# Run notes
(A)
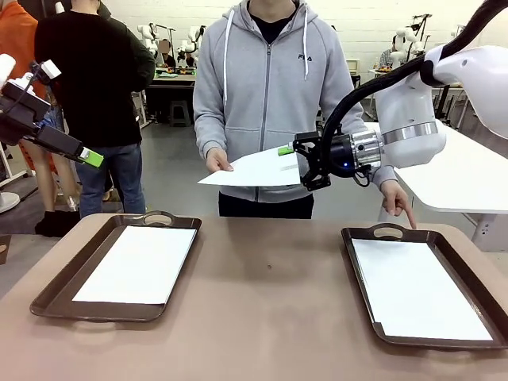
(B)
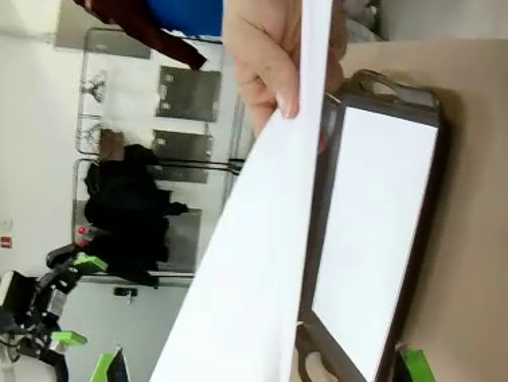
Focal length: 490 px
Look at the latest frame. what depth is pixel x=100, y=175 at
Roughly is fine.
3.9 metres.
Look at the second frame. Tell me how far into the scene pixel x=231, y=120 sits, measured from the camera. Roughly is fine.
4.1 metres.
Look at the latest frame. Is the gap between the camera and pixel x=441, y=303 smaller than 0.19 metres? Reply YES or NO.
NO.
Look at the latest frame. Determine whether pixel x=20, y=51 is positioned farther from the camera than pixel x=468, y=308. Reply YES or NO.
YES.
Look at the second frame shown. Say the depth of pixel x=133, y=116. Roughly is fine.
3.9 metres.
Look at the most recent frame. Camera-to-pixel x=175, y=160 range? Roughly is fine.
4.1 metres.
